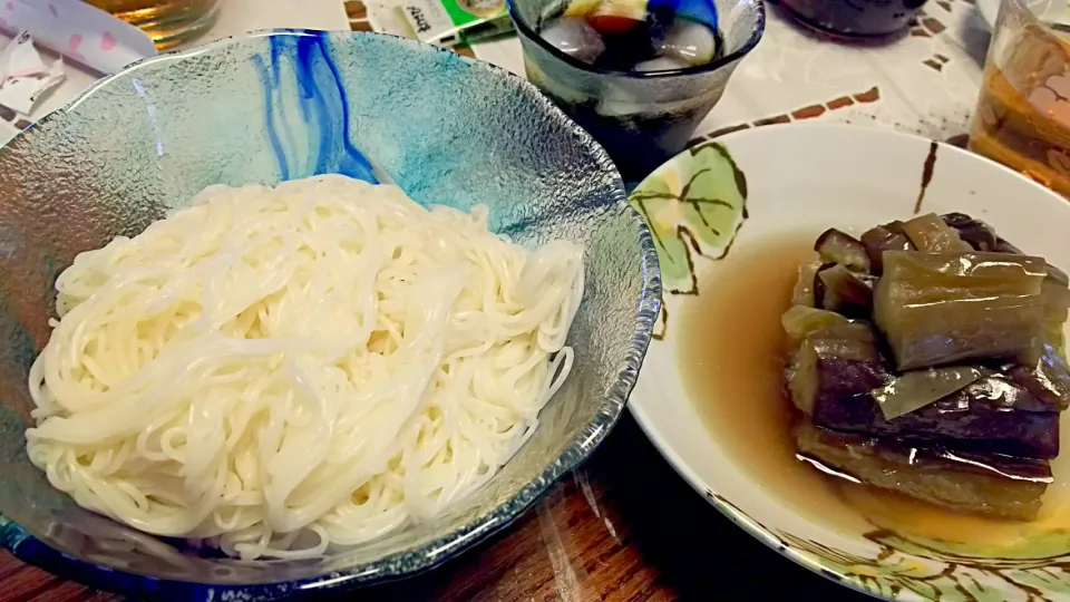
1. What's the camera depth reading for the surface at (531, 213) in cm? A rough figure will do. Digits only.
34
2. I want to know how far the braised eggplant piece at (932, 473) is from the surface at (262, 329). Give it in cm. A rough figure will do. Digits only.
20
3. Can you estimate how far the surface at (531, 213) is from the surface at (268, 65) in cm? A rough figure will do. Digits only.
9
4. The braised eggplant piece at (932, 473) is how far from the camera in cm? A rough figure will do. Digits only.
34
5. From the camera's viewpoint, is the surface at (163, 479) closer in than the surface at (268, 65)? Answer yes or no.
yes
